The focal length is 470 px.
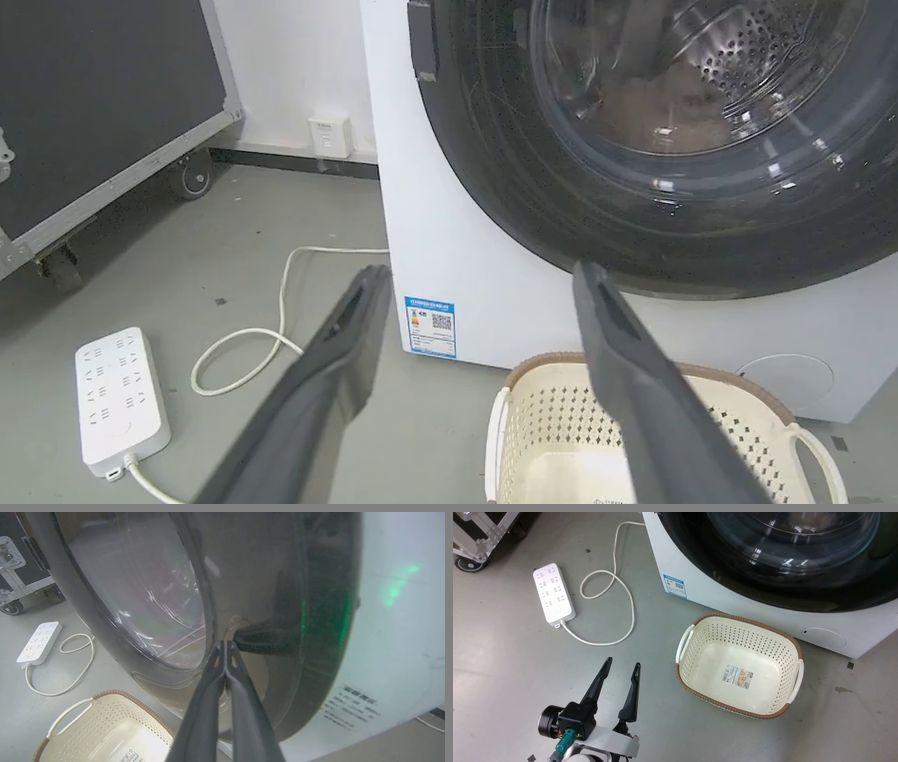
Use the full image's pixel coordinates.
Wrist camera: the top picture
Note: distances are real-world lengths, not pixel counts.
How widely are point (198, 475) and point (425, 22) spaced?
59.2 centimetres

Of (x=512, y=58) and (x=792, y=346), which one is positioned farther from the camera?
(x=792, y=346)

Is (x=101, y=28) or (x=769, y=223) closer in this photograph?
(x=769, y=223)

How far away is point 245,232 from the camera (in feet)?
3.461

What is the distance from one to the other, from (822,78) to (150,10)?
1.111m

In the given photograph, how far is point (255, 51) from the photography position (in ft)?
3.690

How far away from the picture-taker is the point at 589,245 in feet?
1.491

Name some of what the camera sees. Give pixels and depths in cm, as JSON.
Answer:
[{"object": "door", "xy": [689, 90], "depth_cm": 41.9}]

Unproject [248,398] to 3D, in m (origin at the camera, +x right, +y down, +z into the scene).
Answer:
(-0.288, 0.212, 0.687)

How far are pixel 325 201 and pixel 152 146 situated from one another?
0.362 metres

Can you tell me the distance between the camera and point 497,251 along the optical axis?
540mm

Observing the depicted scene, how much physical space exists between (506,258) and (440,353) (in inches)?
8.45

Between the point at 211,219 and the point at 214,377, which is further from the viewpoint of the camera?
the point at 211,219

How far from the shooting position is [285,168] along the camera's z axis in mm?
1295

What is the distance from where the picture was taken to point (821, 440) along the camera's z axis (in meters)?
0.575

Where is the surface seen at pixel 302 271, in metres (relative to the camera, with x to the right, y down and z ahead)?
(-0.285, 0.039, 0.927)

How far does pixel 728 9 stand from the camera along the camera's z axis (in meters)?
0.371

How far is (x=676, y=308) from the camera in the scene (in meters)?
0.516
